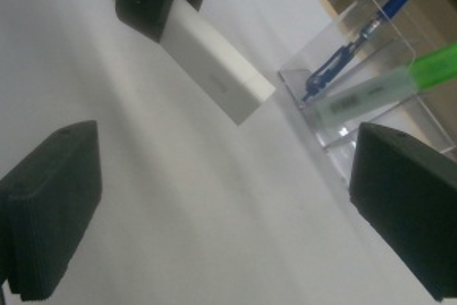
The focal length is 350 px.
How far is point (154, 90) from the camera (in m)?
0.229
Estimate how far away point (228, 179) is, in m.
0.222
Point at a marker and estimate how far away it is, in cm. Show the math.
Location: (367, 95)
Opposite edges: (387, 72), (399, 100)
Size in pixels = √((399 - 387)² + (100 - 72)²) = 30 px
True size ≈ 2.2 cm
Distance = focal length × true size / size in pixels = 350 × 2.2 / 30 = 25.7 cm
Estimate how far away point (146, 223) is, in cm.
17.6
